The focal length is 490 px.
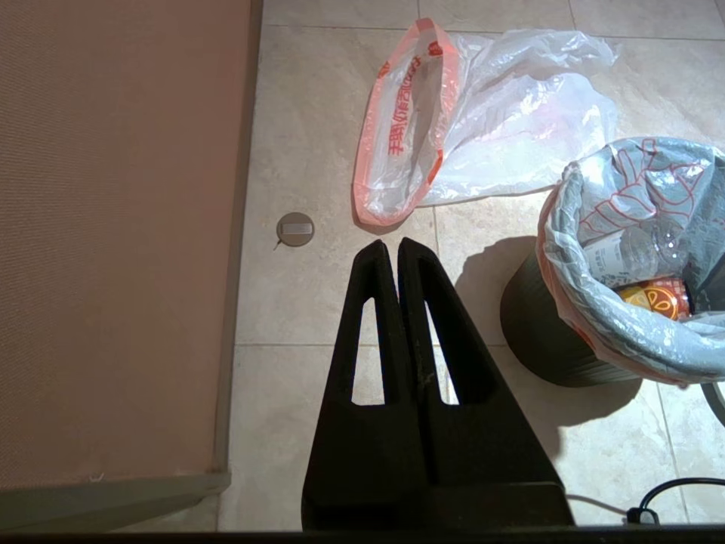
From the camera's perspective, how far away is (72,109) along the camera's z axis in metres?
0.310

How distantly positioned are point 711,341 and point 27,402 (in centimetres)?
53.4

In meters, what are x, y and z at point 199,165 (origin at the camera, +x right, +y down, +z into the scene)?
(-0.187, -0.122, 0.559)

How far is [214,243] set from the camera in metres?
0.604

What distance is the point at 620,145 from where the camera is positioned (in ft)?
1.683

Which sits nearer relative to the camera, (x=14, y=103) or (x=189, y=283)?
(x=14, y=103)

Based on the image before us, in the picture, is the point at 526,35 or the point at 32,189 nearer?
the point at 32,189

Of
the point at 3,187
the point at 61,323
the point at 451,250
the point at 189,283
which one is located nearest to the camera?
the point at 3,187

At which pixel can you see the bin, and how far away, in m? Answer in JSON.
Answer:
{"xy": [544, 339], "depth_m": 0.621}

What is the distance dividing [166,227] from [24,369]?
0.691 feet

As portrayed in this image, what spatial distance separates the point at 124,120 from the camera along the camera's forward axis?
0.378 metres

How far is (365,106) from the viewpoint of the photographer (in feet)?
2.911

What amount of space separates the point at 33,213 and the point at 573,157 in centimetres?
78.3

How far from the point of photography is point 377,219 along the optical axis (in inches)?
30.17

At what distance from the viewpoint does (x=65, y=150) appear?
0.303 m

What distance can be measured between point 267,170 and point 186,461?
0.486m

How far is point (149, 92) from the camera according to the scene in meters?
0.421

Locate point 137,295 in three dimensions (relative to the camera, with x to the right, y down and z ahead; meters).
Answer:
(-0.186, 0.020, 0.398)
